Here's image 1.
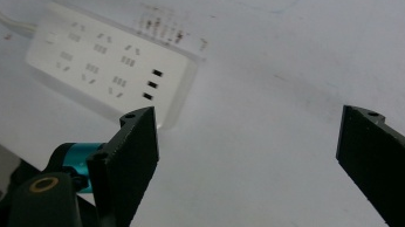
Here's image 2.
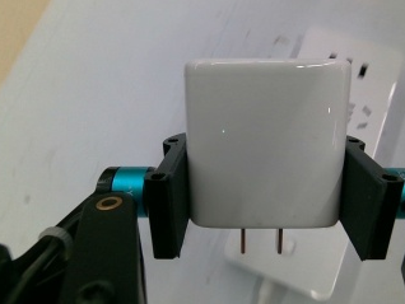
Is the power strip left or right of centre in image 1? left
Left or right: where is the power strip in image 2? right
